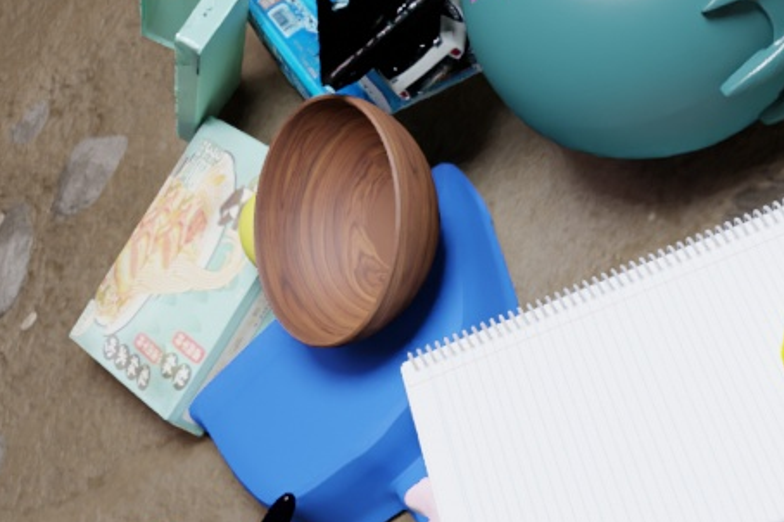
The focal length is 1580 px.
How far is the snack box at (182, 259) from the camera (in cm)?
111.3
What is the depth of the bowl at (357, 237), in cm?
93.4
